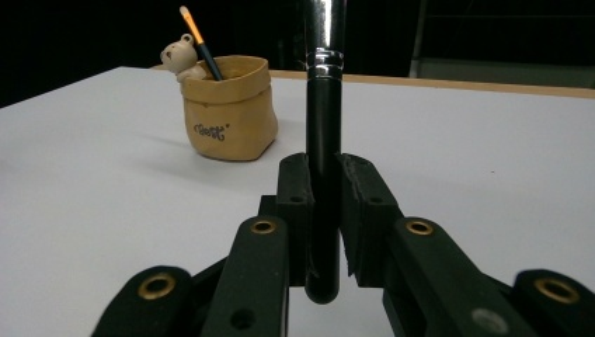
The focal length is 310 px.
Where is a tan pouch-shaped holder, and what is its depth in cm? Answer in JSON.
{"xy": [229, 111], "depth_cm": 24.6}
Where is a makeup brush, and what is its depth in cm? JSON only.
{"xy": [323, 127], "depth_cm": 8.8}
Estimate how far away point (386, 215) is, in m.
0.073
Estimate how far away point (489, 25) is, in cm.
136.2
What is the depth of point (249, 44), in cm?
148.4
